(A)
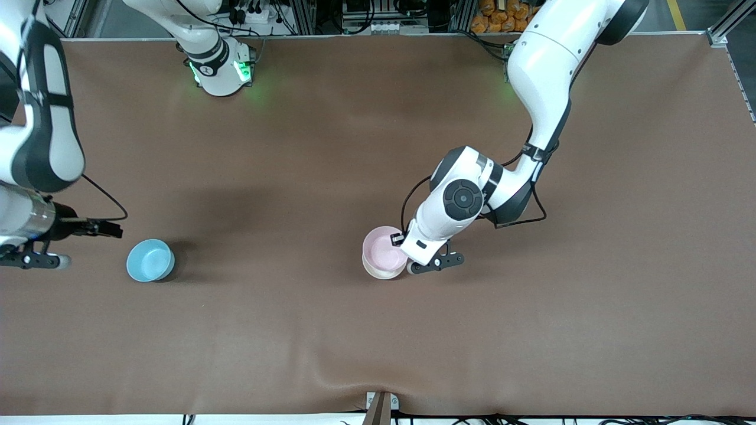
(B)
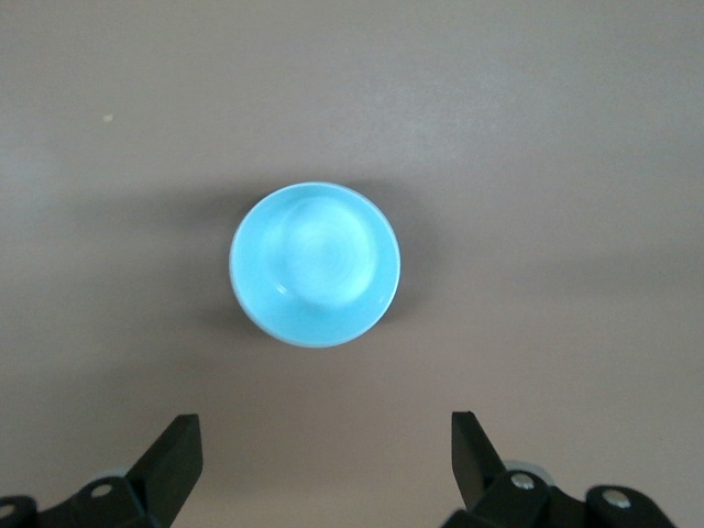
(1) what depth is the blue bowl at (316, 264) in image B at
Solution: Looks like 34.8 cm.
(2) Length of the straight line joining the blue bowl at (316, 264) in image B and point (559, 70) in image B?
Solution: It's about 23.8 cm.
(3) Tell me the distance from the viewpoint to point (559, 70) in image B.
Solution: 31.8 cm, roughly.
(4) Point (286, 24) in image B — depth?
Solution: Looks like 30.8 cm.
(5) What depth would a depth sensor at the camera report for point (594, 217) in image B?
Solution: Roughly 34.4 cm from the viewpoint.
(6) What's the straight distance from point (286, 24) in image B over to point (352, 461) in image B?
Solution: 37.0 cm or so.
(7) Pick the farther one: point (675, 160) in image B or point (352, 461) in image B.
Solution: That's point (352, 461) in image B.
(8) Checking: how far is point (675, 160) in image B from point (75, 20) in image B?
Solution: About 46.7 cm.
